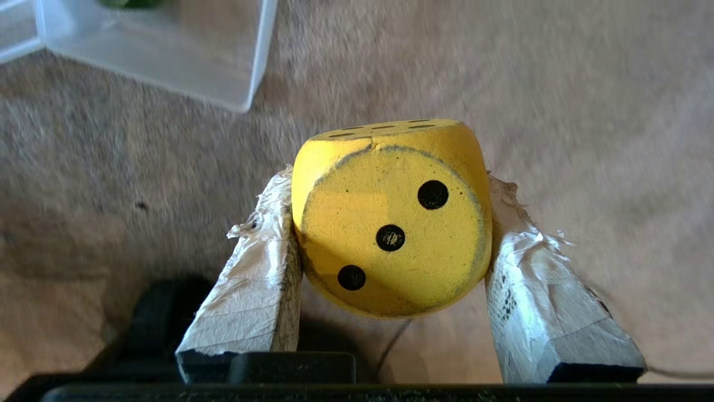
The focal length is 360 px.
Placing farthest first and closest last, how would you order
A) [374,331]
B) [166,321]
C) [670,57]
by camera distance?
[374,331]
[166,321]
[670,57]

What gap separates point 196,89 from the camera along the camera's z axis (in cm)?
42.2

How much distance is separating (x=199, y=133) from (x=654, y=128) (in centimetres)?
54.9

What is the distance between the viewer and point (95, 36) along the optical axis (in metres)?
0.397

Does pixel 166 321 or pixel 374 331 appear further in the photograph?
pixel 374 331

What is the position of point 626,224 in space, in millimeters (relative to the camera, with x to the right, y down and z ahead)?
(366, 27, 485)

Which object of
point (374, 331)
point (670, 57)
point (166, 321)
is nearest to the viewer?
point (670, 57)

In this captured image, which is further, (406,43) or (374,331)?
(374,331)

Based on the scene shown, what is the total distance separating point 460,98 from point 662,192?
301 millimetres

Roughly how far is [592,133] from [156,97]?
52.4 centimetres

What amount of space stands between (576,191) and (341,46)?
1.140ft

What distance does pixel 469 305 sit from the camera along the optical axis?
566 mm

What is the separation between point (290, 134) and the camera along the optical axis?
447mm

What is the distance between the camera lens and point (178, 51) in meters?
0.399

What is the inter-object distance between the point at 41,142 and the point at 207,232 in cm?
23.6

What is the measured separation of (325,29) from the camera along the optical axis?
386 mm

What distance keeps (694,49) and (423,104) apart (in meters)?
0.287

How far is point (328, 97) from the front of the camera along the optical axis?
0.423 m

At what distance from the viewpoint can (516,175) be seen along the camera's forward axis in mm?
456

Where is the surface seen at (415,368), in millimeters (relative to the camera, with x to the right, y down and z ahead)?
(110, 312, 681)

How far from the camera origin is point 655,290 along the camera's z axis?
0.547m

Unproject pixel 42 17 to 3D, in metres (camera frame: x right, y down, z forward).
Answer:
(-0.330, -0.195, 0.374)
